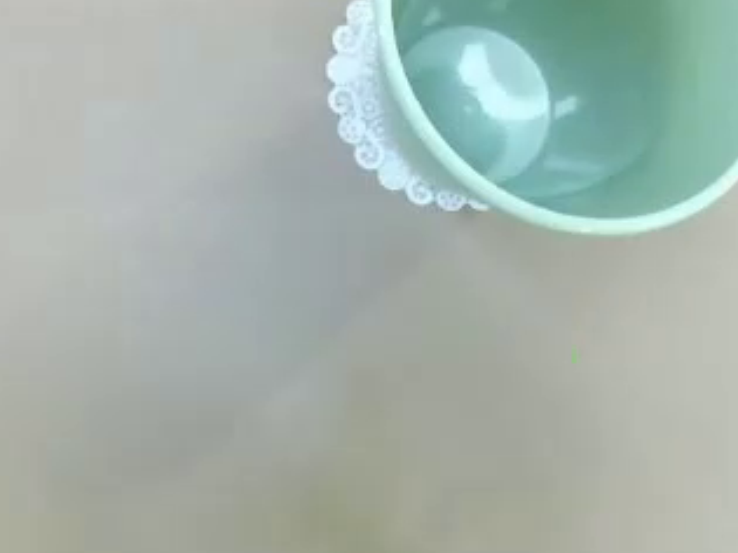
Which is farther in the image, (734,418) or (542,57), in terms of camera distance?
(734,418)

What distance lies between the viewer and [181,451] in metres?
0.325

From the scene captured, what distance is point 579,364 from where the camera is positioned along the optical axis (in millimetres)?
330

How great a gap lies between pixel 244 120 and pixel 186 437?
12.5 cm

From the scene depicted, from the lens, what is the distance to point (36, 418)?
32.0 centimetres

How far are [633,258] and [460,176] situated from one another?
18.5 cm

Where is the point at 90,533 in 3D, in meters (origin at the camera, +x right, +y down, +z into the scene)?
(-0.115, 0.105, 0.325)

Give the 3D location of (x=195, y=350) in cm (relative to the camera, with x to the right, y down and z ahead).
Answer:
(-6.7, 2.8, 32.1)

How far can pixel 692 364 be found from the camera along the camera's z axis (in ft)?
1.093

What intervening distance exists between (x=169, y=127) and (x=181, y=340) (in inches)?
3.25

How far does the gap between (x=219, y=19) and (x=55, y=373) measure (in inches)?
6.03

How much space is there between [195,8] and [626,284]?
0.198 metres

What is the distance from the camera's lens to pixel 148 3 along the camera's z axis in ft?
1.016

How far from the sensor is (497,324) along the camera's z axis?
32.7 centimetres

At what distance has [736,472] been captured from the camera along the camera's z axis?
338 mm

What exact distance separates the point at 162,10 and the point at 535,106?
0.147 m

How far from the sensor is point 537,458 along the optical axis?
333mm

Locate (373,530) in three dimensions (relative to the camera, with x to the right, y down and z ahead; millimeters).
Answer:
(3, 102, 332)

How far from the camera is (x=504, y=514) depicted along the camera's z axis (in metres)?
0.334
